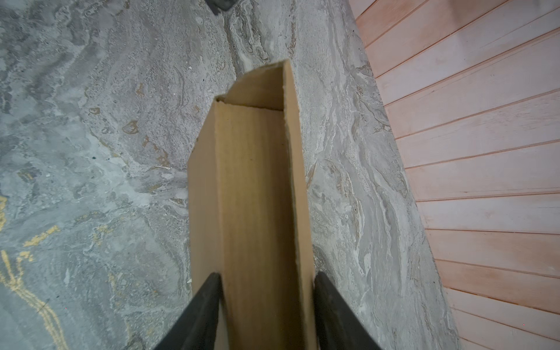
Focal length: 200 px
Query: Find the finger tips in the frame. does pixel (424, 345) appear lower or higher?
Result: lower
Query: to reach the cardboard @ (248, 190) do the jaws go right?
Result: no
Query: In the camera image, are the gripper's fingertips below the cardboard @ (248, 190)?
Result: yes
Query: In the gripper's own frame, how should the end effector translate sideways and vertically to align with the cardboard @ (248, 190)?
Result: left 12 mm; up 34 mm
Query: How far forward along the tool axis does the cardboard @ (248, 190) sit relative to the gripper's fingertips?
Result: approximately 26 mm
